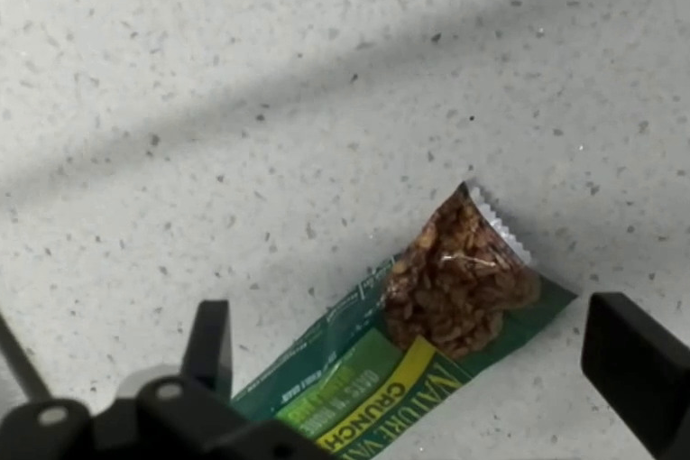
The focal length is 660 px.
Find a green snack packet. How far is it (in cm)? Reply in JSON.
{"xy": [455, 302], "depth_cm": 18.8}
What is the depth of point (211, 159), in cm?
18.9
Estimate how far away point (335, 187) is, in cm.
19.0
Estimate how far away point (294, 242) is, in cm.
19.8
